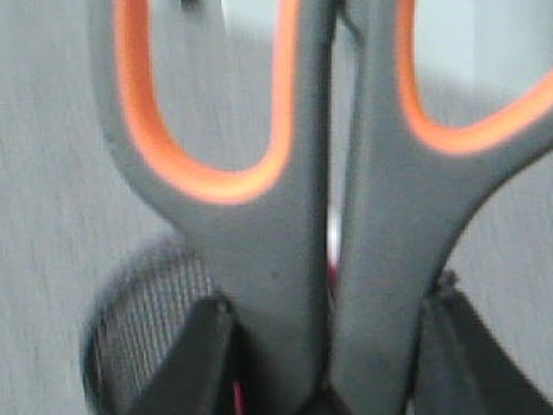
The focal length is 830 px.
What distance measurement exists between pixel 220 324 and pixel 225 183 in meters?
0.019

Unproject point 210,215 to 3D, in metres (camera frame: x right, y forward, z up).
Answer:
(-0.009, 0.111, -0.001)

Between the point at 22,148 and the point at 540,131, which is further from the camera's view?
the point at 22,148

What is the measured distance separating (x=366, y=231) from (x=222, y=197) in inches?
0.77

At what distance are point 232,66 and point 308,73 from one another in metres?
0.459

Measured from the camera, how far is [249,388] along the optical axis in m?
0.107

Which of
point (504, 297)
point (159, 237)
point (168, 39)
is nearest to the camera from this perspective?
point (504, 297)

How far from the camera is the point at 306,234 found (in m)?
0.109

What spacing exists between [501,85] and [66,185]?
0.892ft

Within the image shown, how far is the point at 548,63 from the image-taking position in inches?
19.70

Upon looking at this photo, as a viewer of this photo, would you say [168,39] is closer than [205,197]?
No

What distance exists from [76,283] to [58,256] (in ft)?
0.076

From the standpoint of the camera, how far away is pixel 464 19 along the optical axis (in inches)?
19.33

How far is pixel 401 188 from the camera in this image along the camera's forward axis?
107 mm

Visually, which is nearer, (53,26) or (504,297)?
(504,297)

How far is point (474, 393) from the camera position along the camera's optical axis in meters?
0.085

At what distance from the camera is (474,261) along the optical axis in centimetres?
42.1

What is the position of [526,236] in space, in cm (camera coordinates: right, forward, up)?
(13.2, 43.2, -1.5)

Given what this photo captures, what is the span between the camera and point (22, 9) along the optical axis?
2.032ft

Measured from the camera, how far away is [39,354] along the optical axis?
39.2 centimetres

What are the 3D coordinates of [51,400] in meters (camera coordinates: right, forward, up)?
(-0.096, 0.374, -0.082)

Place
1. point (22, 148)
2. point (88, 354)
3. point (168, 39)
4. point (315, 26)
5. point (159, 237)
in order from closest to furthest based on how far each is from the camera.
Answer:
point (315, 26)
point (88, 354)
point (159, 237)
point (22, 148)
point (168, 39)
